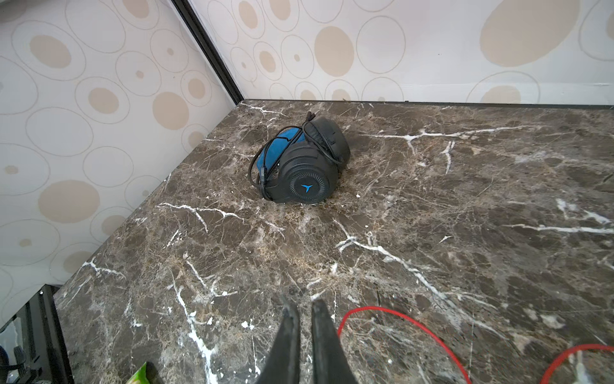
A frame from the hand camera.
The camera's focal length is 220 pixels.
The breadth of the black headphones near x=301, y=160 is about 17.0 centimeters.
